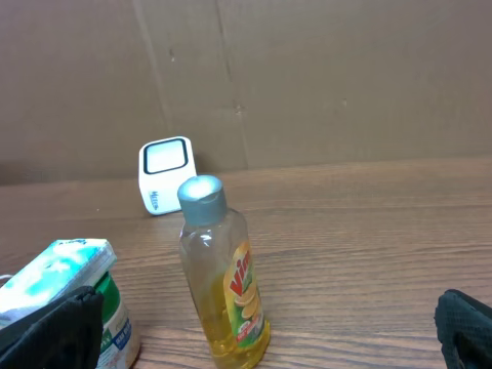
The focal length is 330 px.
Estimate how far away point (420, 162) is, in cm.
57.6
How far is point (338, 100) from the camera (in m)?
0.572
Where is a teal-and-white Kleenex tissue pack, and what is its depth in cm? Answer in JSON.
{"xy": [74, 261], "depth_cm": 25.2}
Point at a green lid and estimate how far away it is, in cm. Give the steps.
Location: (107, 282)
Opposite edges: (103, 274), (112, 314)
Span in the image = √((112 - 103)² + (314 - 274)²) = 41 px
True span ≈ 3.3 cm
Depth = focal length × true span / span in the image = 330 × 3.3 / 41 = 26.6 cm
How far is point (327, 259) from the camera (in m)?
0.382
